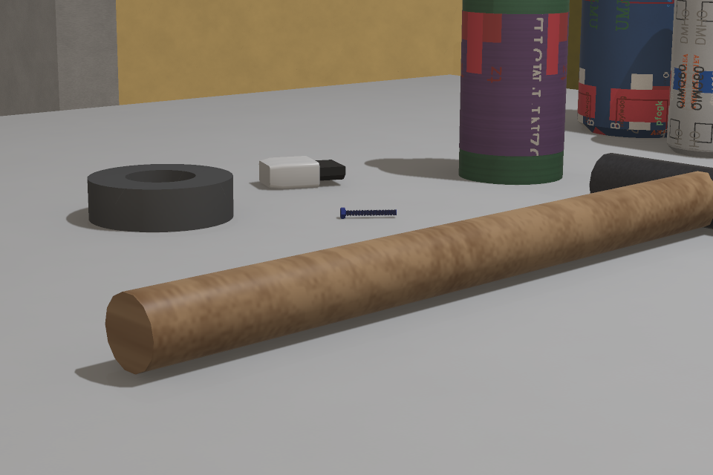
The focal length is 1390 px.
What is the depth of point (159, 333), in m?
0.405
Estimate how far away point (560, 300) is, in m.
0.501
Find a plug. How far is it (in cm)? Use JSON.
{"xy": [298, 172], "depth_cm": 70.4}
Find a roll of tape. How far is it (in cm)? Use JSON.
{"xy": [160, 202], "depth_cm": 60.4}
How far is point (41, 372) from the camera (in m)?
0.417
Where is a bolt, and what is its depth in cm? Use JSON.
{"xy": [366, 212], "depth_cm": 63.7}
